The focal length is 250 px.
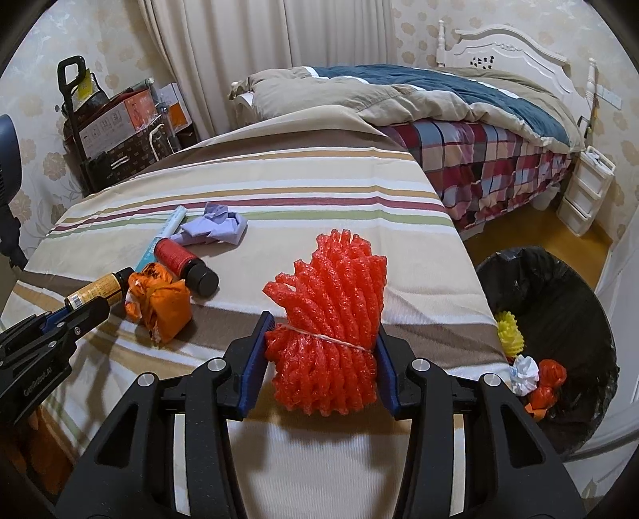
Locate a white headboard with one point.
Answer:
(514, 51)

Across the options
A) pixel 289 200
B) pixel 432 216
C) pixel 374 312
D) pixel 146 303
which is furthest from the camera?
pixel 289 200

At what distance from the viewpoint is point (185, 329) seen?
0.468 ft

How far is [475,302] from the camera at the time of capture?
136mm

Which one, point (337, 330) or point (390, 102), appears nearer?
point (337, 330)

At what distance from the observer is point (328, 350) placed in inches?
3.28

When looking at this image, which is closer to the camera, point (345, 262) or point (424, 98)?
point (345, 262)

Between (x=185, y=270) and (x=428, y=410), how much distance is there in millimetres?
164

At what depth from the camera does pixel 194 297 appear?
0.527 feet

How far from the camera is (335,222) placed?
200 millimetres

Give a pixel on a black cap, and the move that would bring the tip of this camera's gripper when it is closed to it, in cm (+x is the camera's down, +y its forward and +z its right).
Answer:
[204,281], offset (-2.1, 2.3, -7.9)

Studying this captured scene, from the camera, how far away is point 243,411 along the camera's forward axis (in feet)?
0.200

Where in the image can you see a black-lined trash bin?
[558,303]

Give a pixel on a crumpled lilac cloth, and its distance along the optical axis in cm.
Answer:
(216, 227), 18.9 cm

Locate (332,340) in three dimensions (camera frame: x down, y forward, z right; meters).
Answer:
(0.029, 0.084, 0.004)

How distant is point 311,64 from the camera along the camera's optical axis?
61.55 inches

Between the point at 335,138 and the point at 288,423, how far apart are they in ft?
1.060

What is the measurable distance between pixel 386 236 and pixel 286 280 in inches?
4.28

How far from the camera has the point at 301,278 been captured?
0.096 meters

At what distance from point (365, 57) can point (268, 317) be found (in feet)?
8.053

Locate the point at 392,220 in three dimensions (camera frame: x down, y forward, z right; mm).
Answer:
(-31, 196, 60)
